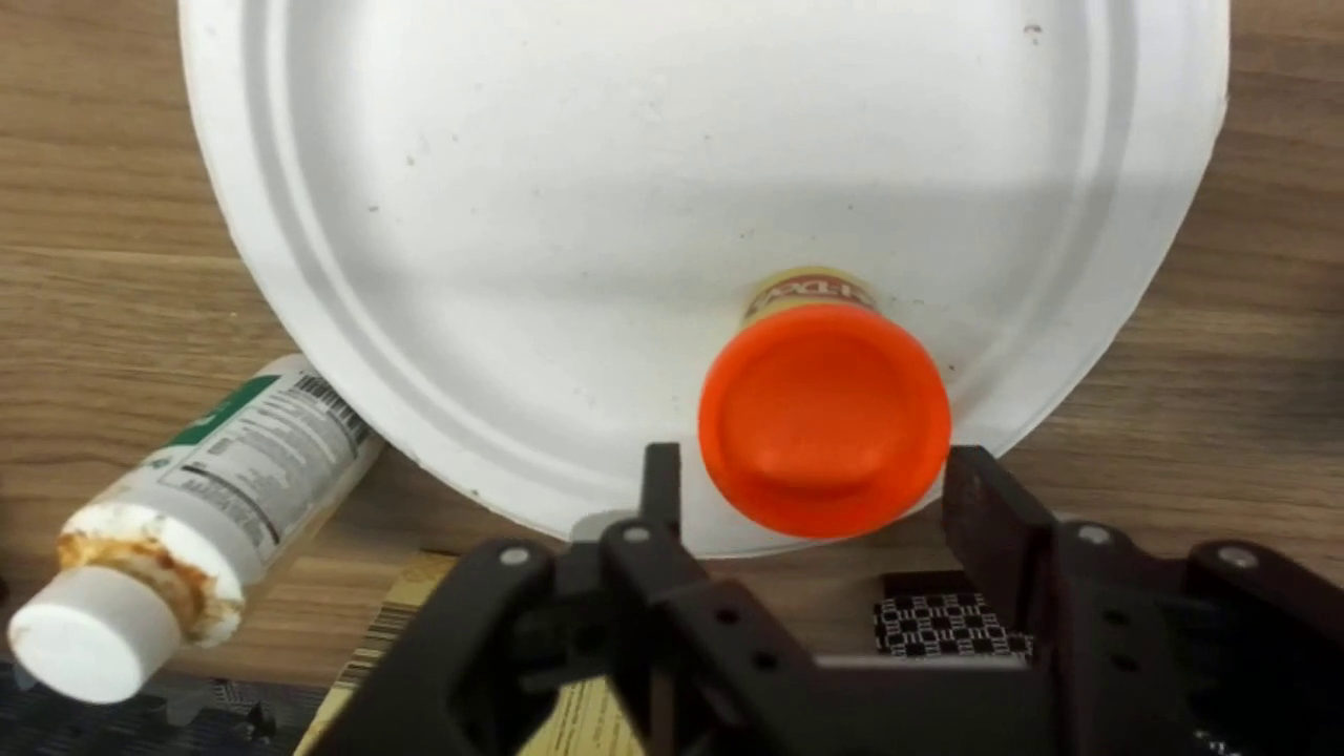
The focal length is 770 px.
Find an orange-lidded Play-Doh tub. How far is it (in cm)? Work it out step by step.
Pixel: (823, 397)
Opposite edges: (722, 351), (936, 475)
Span in pixels = √((936 - 722)² + (475 - 351)²) = 247 px
True span ≈ 4.9 cm
Distance = focal length × true span / span in pixels = 770 × 4.9 / 247 = 15.3 cm
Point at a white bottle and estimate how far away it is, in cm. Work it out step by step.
Pixel: (170, 547)
Opposite edges: (136, 468), (244, 607)
Span in pixels = √((244 - 136)² + (607 - 468)²) = 176 px
True span ≈ 3.9 cm
Distance = focal length × true span / span in pixels = 770 × 3.9 / 176 = 17.1 cm
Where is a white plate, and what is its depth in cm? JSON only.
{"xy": [520, 174], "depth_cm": 19.2}
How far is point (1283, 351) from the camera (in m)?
0.193
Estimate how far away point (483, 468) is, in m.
0.216
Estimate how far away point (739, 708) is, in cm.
8.0
